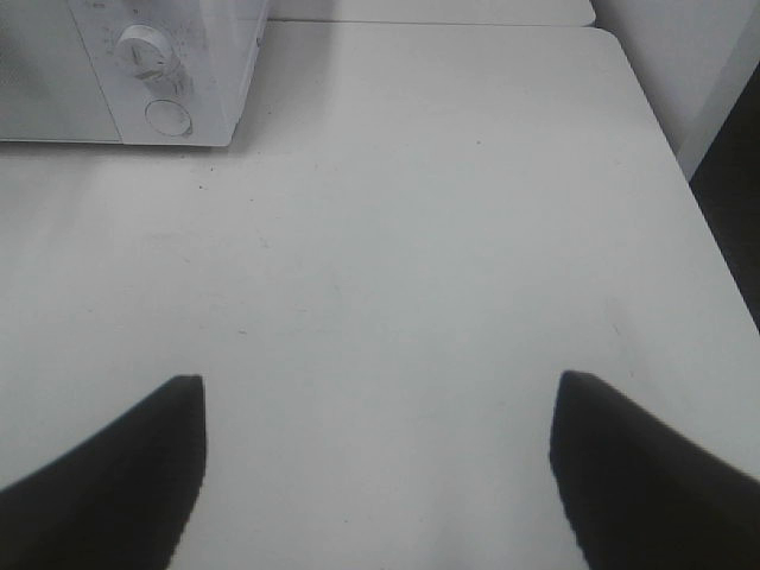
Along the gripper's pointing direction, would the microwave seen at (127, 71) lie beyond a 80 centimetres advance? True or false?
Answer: False
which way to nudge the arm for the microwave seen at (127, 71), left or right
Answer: It's left for the microwave seen at (127, 71).
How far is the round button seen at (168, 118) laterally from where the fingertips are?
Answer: Around 16.6 centimetres left.
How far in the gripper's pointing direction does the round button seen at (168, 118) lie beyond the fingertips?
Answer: About 40.4 centimetres, forward only.
